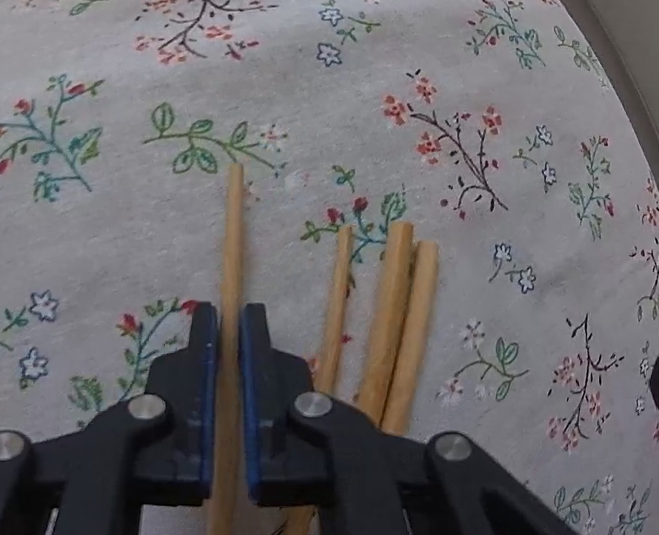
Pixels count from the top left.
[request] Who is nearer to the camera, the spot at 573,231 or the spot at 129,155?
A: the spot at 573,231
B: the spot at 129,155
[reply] B: the spot at 129,155
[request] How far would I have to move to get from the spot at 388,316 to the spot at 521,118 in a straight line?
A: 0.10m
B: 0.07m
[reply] A: 0.10m
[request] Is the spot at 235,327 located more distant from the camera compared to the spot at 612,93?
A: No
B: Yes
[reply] A: No
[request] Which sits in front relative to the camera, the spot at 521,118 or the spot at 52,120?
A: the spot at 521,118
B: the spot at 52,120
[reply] B: the spot at 52,120
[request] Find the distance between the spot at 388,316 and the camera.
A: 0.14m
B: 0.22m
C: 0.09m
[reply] A: 0.14m
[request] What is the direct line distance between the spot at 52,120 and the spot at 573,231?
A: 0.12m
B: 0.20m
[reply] B: 0.20m
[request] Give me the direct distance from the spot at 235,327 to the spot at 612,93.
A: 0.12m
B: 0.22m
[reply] B: 0.22m
